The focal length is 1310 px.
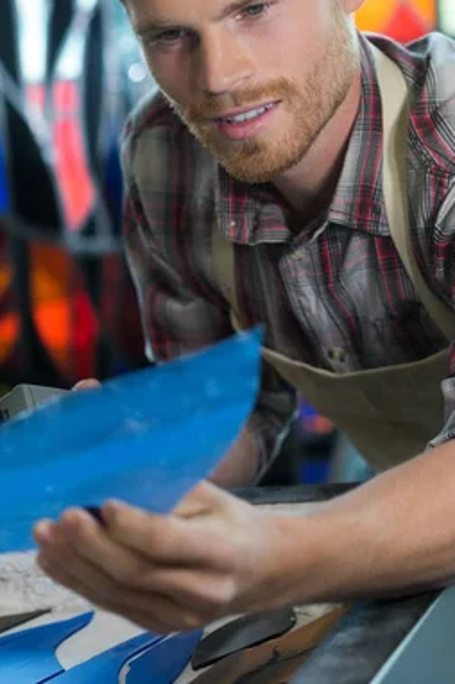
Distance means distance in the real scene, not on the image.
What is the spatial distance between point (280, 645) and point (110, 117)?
75.4 inches

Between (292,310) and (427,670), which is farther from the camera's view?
(292,310)

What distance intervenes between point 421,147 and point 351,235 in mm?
123

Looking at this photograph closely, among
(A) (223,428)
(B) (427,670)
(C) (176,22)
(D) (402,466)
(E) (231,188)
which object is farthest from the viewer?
(E) (231,188)

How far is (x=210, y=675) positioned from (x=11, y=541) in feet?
0.79

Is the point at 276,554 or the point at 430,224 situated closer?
the point at 276,554

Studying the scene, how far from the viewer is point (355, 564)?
75cm

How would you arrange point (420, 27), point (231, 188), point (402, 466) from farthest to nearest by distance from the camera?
point (420, 27) → point (231, 188) → point (402, 466)

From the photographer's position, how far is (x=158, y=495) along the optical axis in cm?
57

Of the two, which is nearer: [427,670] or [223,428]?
[223,428]

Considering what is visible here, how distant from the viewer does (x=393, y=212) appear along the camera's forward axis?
3.56 feet

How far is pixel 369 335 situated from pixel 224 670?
1.45 feet

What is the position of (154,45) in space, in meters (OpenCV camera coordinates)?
(-0.06, -0.24, 1.06)

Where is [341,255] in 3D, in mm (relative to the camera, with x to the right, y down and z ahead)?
(99, -75, 1137)

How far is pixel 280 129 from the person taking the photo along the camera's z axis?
1058 millimetres

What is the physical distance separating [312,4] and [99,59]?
5.33ft

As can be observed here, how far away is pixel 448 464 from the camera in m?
0.84

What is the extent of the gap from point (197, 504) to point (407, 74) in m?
0.63

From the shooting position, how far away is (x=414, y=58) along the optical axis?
1158 millimetres

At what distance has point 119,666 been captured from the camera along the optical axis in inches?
33.3

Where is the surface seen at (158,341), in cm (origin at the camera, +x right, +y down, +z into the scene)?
(-7, 0, 136)

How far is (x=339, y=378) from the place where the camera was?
1216 mm

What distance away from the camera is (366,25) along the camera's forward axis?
98.6 inches
